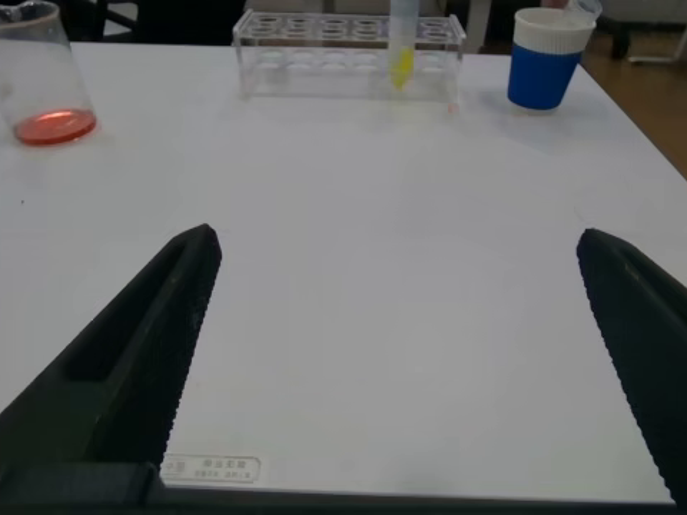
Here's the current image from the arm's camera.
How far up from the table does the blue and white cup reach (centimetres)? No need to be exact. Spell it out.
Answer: nine centimetres
